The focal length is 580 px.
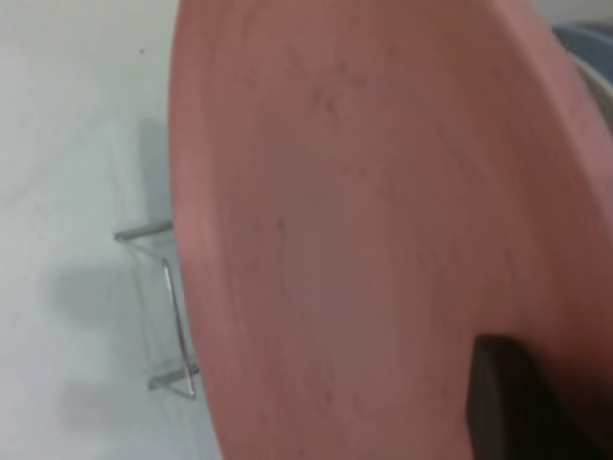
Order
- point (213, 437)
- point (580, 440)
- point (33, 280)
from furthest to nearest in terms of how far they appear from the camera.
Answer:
point (213, 437)
point (33, 280)
point (580, 440)

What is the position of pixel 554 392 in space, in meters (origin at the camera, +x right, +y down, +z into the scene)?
(0.045, 0.028, 0.105)

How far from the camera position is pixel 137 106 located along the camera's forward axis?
1.165 ft

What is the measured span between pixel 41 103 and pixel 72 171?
1.63 inches

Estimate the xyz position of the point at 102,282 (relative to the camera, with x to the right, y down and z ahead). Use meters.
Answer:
(-0.115, 0.027, 0.339)

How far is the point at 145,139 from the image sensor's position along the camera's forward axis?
0.355 m

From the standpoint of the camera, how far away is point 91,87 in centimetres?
34.5

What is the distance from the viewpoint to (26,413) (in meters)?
0.318

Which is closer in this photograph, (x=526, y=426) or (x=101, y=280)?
(x=526, y=426)

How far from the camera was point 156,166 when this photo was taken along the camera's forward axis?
357 millimetres

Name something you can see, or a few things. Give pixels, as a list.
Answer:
- plate [363, 241]

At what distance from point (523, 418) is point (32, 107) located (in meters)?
0.319

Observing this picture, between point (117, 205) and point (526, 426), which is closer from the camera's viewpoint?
point (526, 426)

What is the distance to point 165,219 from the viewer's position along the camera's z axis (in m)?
0.356

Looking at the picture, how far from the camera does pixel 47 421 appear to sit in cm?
32.2

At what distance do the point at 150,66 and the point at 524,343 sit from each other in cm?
30.7

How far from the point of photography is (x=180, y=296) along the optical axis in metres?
0.356
